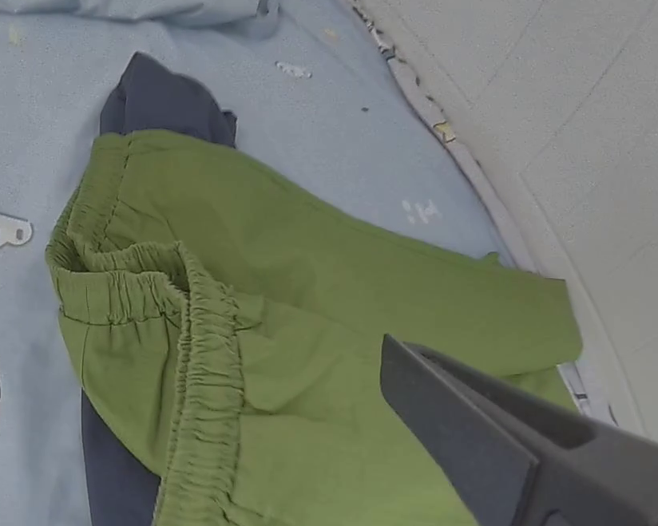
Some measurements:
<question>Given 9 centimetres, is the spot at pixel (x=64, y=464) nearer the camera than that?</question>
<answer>No.</answer>
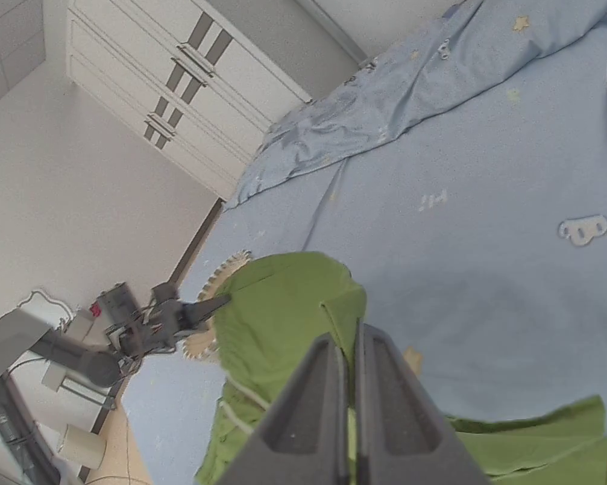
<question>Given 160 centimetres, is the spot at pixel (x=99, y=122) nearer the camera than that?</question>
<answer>No.</answer>
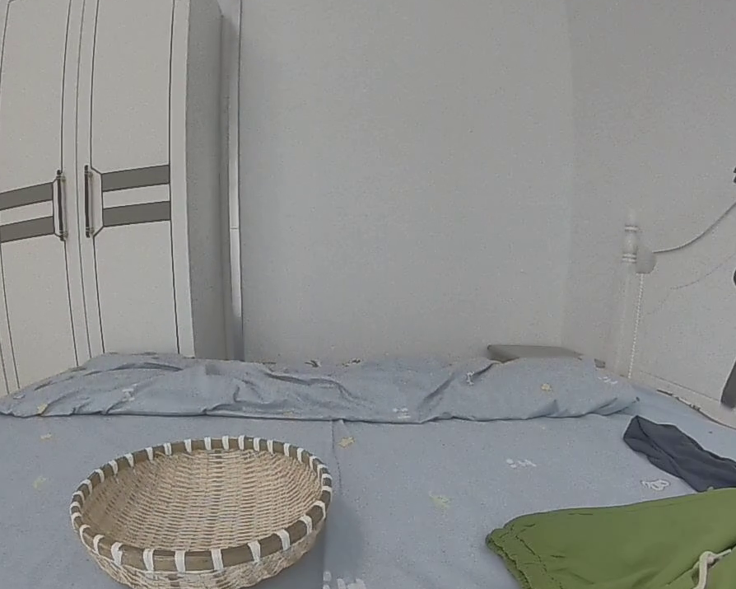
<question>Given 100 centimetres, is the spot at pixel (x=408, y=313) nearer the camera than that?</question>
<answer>No.</answer>
